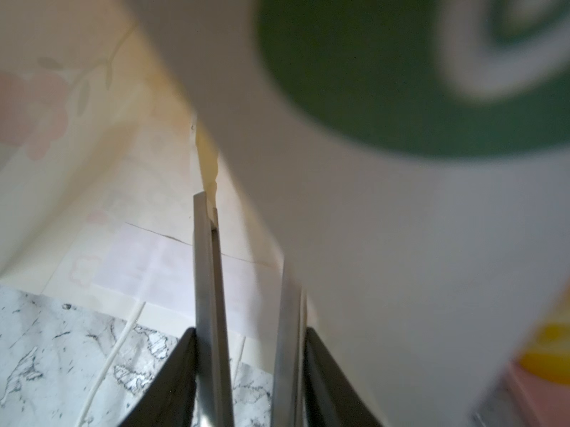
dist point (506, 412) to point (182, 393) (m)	0.166
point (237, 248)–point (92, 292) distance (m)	0.102
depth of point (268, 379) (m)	0.140
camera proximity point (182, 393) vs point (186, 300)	point (182, 393)
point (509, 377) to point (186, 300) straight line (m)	0.184
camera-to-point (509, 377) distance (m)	0.149
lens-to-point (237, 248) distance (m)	0.163
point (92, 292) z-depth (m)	0.147
